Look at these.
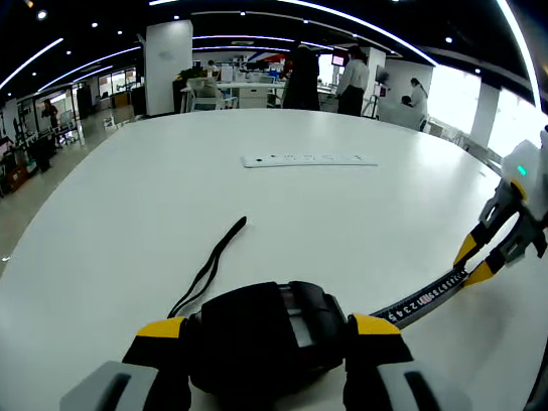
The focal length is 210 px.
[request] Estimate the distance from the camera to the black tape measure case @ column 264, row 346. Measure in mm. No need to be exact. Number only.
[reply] 66
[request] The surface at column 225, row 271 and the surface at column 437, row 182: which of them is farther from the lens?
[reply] surface at column 437, row 182
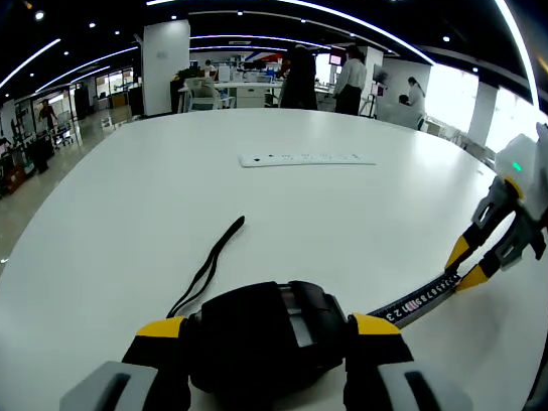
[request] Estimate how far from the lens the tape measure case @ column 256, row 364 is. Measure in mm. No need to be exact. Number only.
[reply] 64
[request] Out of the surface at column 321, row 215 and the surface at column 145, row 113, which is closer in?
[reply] surface at column 321, row 215
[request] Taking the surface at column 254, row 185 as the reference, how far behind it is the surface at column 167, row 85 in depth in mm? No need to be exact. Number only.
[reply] 3806
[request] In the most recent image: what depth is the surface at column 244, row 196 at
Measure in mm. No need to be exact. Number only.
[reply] 287
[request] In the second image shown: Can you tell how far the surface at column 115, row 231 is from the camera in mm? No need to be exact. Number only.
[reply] 210
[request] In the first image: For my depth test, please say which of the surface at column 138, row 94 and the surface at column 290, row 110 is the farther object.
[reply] surface at column 138, row 94
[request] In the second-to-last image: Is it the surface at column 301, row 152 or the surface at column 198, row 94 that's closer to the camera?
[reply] surface at column 301, row 152
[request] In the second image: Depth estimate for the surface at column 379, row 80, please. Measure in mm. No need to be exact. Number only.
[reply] 3783
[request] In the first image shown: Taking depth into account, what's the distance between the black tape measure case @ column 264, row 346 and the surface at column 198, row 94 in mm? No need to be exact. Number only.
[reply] 3006
